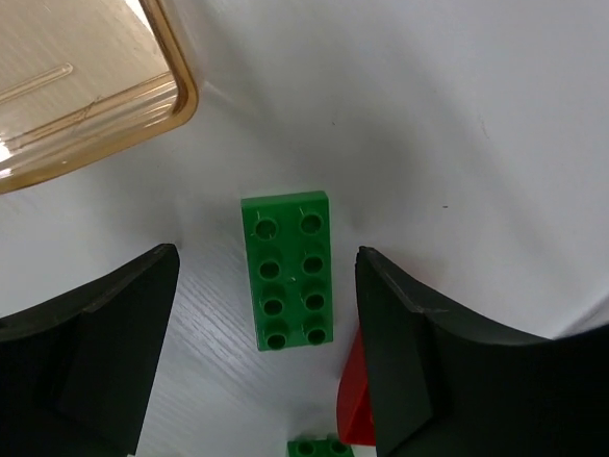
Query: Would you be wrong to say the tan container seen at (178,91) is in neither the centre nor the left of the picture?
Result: yes
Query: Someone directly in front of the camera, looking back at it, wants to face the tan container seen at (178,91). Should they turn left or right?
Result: right
